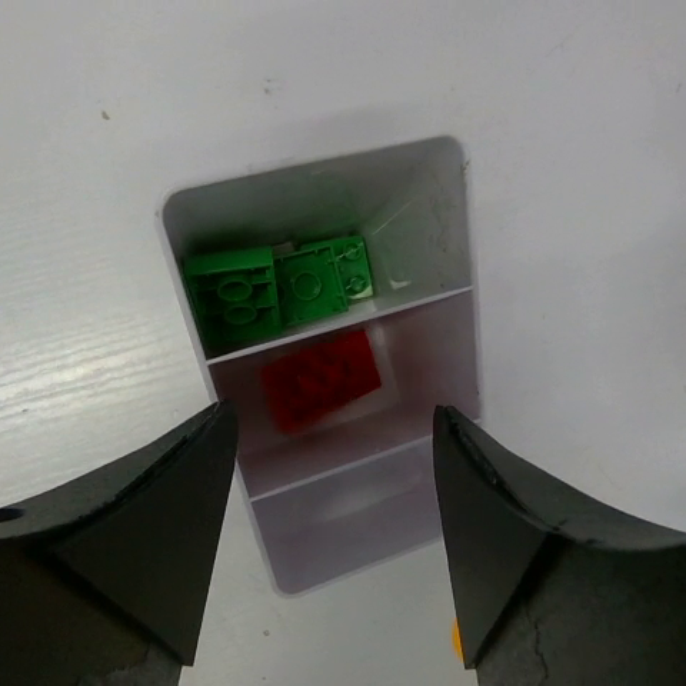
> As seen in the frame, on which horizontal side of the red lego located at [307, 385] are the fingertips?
right
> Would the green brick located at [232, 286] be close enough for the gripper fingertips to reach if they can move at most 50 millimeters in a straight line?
no
